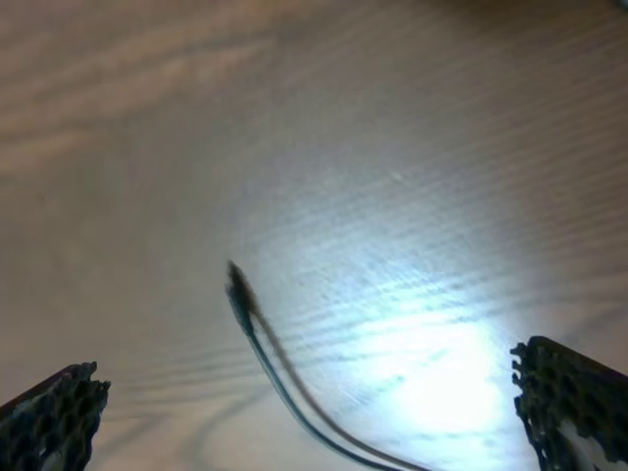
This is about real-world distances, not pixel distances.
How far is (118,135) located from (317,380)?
0.583ft

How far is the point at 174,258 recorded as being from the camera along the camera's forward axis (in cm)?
23.8

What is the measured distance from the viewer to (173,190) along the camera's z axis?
22.4 cm

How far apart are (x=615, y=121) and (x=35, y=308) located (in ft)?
1.09

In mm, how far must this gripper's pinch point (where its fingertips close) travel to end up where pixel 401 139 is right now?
139

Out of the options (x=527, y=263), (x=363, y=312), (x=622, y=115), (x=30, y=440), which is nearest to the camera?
(x=30, y=440)

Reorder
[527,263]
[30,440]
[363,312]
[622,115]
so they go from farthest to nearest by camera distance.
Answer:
1. [363,312]
2. [527,263]
3. [622,115]
4. [30,440]

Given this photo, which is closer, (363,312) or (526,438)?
(526,438)

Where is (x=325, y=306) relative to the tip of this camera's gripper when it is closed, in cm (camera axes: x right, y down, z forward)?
(1.1, 0.5, 14.1)

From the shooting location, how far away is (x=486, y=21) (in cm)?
17.9

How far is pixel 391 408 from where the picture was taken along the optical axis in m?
0.25

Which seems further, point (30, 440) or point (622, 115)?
point (622, 115)

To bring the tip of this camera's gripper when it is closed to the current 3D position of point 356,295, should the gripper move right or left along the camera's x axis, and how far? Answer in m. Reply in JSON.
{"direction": "right", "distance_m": 0.028}

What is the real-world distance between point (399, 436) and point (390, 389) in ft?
0.12

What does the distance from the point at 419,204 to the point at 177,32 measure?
0.14 m

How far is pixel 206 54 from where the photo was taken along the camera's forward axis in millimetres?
198

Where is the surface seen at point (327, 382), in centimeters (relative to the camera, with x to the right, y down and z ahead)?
(0.8, 8.7, 25.3)

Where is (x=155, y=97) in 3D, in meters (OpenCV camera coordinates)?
(-0.080, -0.069, 0.208)

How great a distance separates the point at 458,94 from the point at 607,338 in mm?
144

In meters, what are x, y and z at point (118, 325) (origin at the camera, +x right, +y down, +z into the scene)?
(-0.123, 0.056, 0.260)

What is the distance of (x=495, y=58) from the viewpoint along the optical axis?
0.602 feet

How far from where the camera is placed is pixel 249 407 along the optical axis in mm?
269

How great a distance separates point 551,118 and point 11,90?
0.27m

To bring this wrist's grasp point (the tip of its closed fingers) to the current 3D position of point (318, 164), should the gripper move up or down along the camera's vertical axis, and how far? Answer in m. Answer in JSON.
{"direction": "up", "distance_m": 0.069}

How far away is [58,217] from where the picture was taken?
23.9 centimetres

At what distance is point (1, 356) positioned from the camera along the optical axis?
11.18 inches

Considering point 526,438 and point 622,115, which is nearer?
point 526,438
